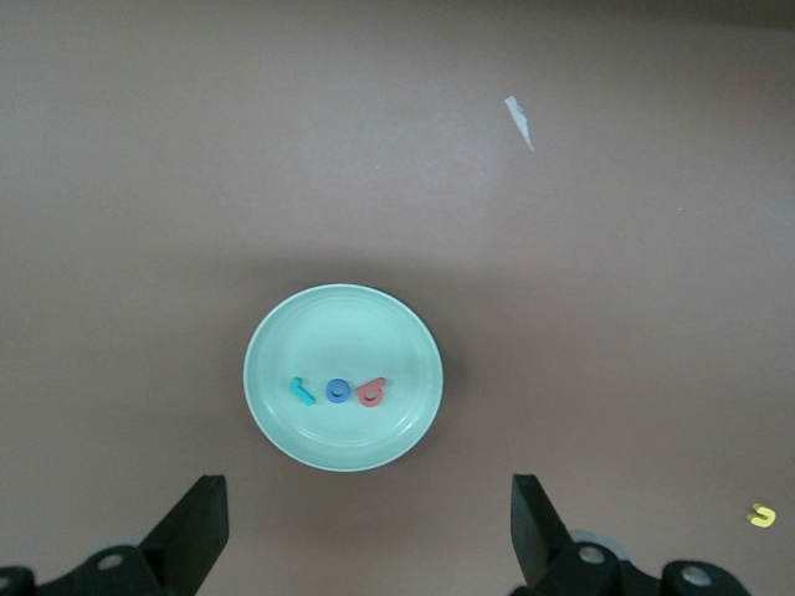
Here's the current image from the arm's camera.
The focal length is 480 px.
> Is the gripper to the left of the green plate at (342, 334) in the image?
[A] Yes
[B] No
B
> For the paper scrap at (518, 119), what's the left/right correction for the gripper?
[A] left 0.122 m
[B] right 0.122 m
B
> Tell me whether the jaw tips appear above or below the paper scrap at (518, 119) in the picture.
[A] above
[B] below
B
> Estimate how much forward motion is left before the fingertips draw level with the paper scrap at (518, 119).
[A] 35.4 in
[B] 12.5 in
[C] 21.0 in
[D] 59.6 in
B
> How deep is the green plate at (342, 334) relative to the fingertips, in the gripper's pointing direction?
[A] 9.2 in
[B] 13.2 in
B
